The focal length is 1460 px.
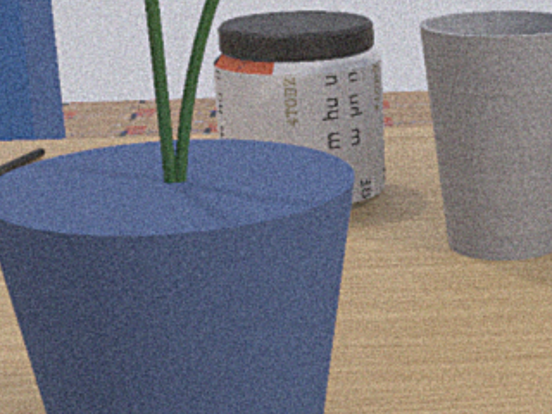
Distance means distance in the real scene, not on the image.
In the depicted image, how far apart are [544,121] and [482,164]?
0.114ft

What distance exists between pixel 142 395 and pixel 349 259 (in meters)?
0.285

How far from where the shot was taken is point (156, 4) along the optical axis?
0.436 metres

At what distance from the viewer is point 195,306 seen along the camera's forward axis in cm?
41.0

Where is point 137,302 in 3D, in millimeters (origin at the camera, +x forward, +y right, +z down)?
(409, -38, 26)

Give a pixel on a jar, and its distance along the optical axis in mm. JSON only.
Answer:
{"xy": [306, 87], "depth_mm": 745}

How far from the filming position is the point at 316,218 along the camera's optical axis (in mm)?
420

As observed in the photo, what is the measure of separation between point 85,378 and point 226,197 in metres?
0.066

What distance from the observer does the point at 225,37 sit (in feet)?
2.509

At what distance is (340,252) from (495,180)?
0.240m

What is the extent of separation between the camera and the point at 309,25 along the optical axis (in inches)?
30.24

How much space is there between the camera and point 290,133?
29.61 inches

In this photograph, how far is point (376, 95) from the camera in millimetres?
772

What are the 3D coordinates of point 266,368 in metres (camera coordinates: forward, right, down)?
(0.427, -0.003, 0.047)

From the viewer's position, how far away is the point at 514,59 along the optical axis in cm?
64.4

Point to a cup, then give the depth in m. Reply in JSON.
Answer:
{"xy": [502, 126], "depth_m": 0.657}
